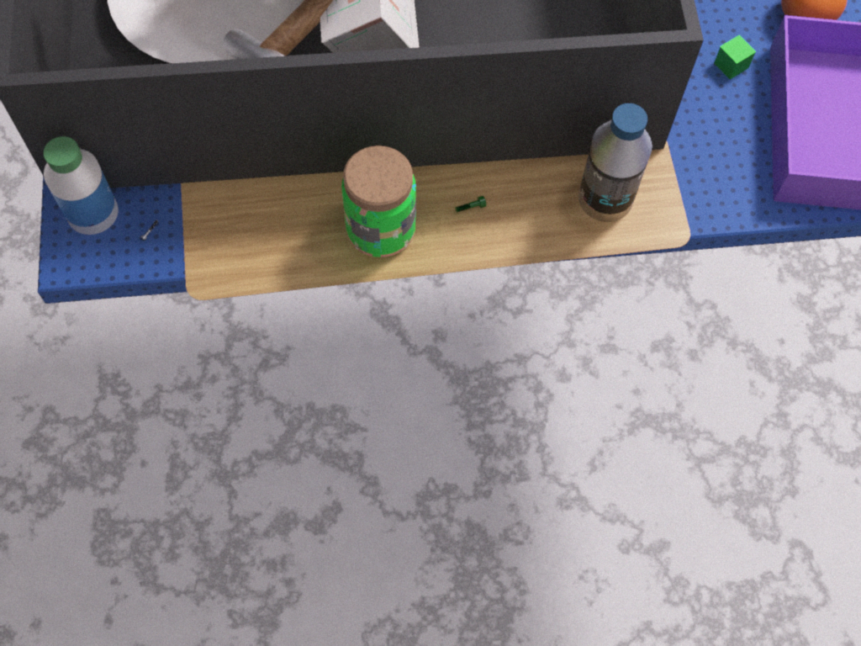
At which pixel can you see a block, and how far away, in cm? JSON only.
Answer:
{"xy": [734, 57], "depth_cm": 114.2}

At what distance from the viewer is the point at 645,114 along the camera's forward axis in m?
0.982

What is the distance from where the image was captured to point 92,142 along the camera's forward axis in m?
1.028

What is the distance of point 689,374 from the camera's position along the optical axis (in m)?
2.012

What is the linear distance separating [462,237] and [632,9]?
12.04 inches

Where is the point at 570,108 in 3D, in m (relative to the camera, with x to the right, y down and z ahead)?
(0.129, -0.198, 1.049)

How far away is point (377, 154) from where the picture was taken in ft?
3.292

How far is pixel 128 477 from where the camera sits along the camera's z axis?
1920mm

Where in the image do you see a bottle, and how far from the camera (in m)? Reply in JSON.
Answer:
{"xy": [615, 165], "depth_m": 1.005}

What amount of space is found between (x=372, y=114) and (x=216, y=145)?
149 millimetres

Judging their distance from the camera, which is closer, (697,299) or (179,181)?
(179,181)

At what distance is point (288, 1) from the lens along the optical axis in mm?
1175

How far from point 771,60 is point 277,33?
0.505m

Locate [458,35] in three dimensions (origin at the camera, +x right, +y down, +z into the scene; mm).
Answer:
(29, -298, 1178)

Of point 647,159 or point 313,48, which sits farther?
point 313,48

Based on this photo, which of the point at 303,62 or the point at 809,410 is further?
the point at 809,410

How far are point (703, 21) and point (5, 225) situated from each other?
1424 millimetres

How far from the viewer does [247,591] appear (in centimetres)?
184.4

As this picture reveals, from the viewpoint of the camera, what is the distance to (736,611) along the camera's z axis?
72.54 inches
